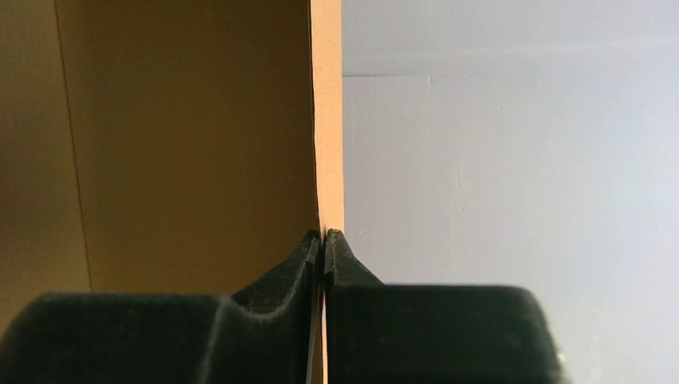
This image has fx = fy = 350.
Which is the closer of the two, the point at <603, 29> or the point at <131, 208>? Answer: point at <131, 208>
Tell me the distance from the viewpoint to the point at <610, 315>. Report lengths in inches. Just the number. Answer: 21.2
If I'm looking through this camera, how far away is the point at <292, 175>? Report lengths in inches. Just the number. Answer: 6.8
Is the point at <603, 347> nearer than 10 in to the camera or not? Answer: nope
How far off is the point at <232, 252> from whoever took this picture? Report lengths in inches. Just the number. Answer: 7.4
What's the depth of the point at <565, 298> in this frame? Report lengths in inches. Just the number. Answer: 21.5
